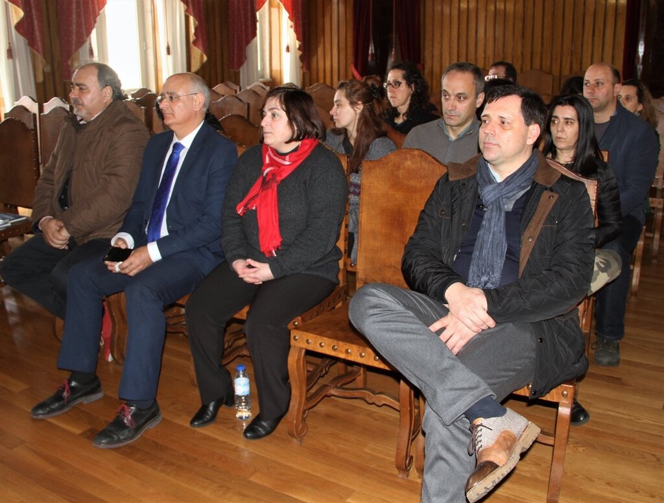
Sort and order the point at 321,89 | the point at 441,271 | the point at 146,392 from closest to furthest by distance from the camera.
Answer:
the point at 441,271 → the point at 146,392 → the point at 321,89

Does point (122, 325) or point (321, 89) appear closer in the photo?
point (122, 325)

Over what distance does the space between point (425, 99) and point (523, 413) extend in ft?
6.85

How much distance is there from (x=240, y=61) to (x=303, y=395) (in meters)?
8.38

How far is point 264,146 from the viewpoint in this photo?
104 inches

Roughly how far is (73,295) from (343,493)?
1.40m

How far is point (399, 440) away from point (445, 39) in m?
8.12

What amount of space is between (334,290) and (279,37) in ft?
27.6

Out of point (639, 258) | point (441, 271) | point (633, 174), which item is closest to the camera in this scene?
point (441, 271)

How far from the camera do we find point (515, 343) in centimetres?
188

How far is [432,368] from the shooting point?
71.0 inches

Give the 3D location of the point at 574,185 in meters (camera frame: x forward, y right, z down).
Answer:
(2.01, 0.77, -0.21)

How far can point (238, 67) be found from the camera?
9875 mm

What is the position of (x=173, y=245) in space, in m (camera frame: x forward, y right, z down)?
(2.68, -0.67, -0.03)

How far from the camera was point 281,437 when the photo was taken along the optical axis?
7.98 ft

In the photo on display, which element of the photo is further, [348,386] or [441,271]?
[348,386]

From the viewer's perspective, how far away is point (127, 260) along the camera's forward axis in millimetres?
2639

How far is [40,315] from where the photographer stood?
3.71 meters

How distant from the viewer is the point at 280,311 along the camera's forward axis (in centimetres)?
237

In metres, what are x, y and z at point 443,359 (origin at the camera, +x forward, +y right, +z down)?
(1.80, 0.31, 0.31)

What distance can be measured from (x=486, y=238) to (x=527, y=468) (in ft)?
2.71

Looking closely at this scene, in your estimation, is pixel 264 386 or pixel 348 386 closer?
pixel 264 386

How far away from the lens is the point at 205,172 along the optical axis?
2.75 meters
